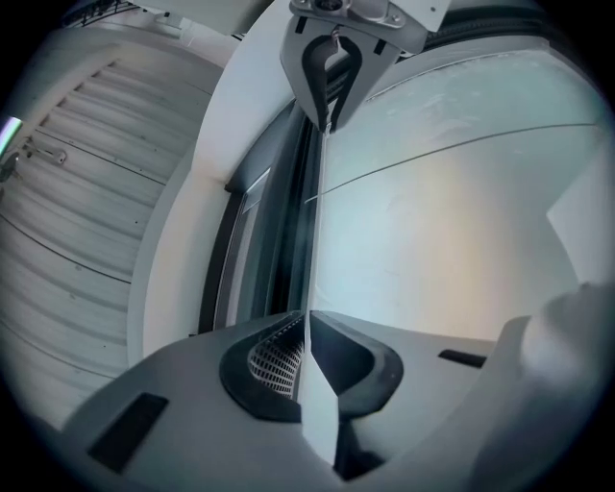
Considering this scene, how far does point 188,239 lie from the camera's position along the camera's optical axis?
662 mm

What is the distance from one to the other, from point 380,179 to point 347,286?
179mm

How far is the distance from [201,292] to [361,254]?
852 millimetres

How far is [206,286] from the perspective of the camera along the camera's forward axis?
67.8cm

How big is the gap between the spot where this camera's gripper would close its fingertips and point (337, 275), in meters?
0.114

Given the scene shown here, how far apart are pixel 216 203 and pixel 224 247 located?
28.9cm

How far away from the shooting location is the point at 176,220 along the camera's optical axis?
0.622 metres

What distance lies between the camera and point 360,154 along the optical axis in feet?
0.835

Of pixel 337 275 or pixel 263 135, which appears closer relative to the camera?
pixel 337 275

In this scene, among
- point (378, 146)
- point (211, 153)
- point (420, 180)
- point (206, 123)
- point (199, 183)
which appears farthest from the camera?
point (199, 183)

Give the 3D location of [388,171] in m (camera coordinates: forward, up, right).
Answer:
(0.204, 0.117, 0.129)

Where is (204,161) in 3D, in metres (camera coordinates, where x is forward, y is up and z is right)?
(0.640, 0.453, -0.581)

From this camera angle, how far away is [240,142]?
0.554 metres

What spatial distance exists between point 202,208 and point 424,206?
98.1cm

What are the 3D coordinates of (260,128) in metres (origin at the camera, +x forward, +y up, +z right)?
(0.487, 0.473, -0.197)

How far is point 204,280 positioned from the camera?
0.691 metres

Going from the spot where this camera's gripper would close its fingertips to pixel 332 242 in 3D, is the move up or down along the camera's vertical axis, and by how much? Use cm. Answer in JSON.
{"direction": "up", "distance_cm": 5.5}

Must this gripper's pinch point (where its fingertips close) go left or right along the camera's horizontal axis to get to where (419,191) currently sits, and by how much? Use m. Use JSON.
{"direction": "right", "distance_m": 0.143}

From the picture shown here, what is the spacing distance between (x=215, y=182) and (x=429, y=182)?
1.044 meters

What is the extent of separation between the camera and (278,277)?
0.162 metres

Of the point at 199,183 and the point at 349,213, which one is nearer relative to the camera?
the point at 349,213

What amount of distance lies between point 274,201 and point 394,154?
21.3 centimetres

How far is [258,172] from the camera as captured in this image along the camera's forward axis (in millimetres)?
684

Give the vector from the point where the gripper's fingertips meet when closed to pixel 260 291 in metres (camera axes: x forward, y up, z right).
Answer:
(0.042, 0.000, -0.061)

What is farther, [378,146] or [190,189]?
[190,189]

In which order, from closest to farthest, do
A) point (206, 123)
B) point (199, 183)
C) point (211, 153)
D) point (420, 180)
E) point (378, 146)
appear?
point (420, 180) < point (378, 146) < point (206, 123) < point (211, 153) < point (199, 183)

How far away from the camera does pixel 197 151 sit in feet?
1.845
